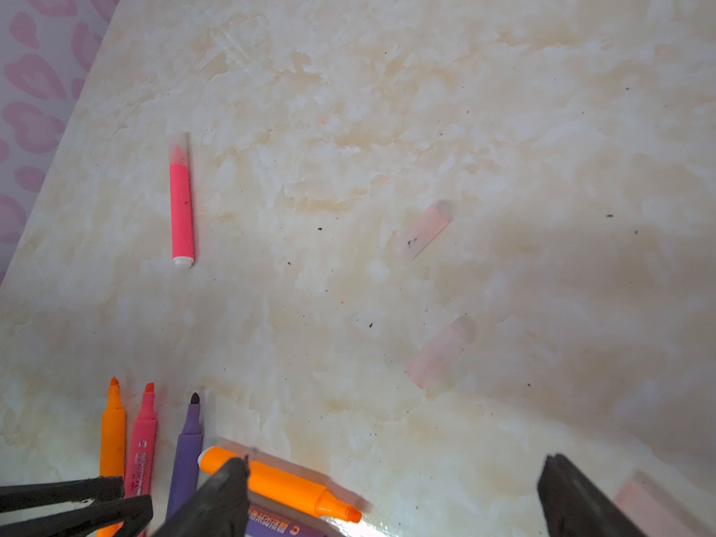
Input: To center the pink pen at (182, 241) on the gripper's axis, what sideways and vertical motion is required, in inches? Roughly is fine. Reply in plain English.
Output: To center the pink pen at (182, 241) on the tool axis, the gripper moves 7 in to the left and 1 in down.
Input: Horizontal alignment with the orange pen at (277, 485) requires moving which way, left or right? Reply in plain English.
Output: Relative to the end effector, the orange pen at (277, 485) falls on the left.
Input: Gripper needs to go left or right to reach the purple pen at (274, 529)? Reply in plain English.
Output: To grasp the purple pen at (274, 529), the jaws have to slide left.
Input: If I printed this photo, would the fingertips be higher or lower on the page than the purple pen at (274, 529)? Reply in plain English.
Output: The fingertips are higher in the photo.
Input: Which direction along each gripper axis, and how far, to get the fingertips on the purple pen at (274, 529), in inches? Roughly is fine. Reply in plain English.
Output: The hand-frame displacement from the fingertips to the purple pen at (274, 529) is 3 in to the left, 5 in down and 2 in forward.
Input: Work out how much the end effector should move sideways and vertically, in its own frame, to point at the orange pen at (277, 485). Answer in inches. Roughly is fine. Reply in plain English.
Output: To center the orange pen at (277, 485) on the tool axis, the gripper moves 3 in to the left and 5 in down.
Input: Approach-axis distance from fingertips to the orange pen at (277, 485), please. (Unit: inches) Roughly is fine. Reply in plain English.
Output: The approach depth from the fingertips to the orange pen at (277, 485) is about 3 in.
